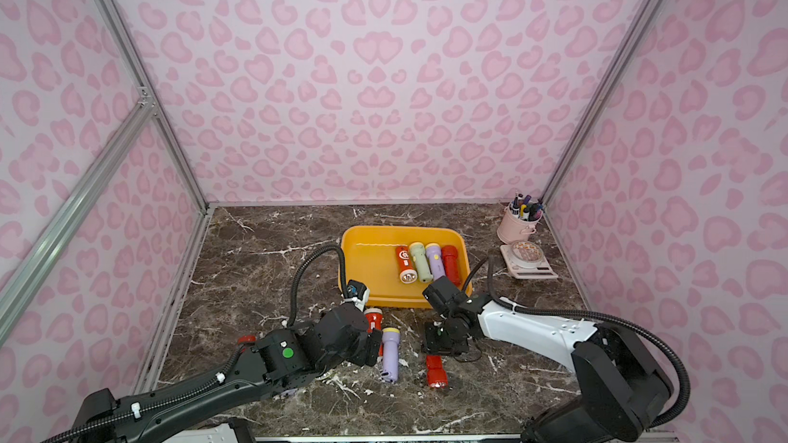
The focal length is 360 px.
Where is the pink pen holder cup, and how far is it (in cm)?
(513, 230), 105.3 cm
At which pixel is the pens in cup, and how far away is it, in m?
(522, 207), 1.021 m
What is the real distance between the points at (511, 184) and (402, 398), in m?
0.79
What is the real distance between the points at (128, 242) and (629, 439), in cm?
104.7
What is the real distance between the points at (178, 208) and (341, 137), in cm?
56.4
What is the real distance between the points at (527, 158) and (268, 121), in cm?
81.0
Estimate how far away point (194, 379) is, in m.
0.47
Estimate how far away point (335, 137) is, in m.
1.08
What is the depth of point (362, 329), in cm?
54.5
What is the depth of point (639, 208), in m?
0.88
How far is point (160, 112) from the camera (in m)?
0.97
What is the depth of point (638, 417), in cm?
43.3
